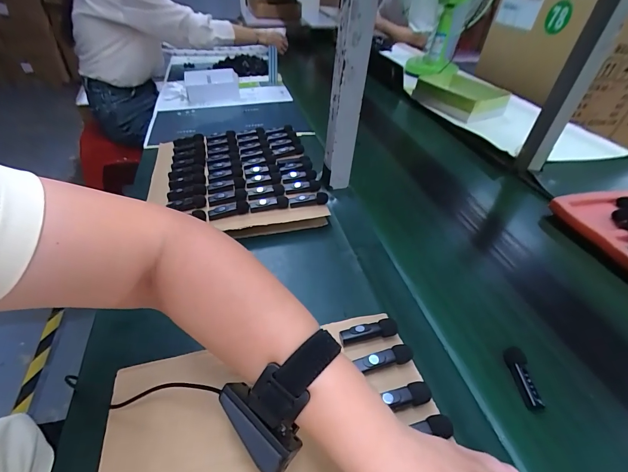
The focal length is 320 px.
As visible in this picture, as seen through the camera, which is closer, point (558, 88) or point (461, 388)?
point (461, 388)

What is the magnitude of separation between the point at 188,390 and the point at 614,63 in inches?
51.52

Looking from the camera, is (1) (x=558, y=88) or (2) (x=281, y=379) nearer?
(2) (x=281, y=379)

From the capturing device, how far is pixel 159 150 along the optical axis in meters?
0.748

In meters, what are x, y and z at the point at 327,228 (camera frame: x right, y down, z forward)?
(0.022, -0.012, 0.543)

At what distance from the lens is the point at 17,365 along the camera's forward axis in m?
1.047

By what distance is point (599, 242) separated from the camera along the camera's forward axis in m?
0.527

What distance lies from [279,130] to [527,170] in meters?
0.538

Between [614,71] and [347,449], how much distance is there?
49.98 inches

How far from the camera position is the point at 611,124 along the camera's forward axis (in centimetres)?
108.4

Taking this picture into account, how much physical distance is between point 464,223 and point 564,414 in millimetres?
530

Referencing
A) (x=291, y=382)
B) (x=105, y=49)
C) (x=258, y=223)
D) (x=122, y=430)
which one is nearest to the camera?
(x=291, y=382)

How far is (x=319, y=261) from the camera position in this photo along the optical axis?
48.5 cm

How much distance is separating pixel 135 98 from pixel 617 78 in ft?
5.187

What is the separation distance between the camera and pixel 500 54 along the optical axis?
1.161 metres

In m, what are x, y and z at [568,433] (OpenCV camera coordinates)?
(0.258, 0.200, 0.335)

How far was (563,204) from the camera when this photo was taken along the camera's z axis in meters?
0.583

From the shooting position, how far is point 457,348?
0.397 metres

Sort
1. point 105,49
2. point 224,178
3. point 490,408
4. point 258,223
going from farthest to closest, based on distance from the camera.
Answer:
1. point 105,49
2. point 224,178
3. point 258,223
4. point 490,408

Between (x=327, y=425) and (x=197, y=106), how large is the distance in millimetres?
972

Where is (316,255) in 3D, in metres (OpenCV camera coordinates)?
(0.003, 0.030, 0.492)

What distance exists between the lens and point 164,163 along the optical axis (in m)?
0.769

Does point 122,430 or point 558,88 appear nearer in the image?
point 122,430
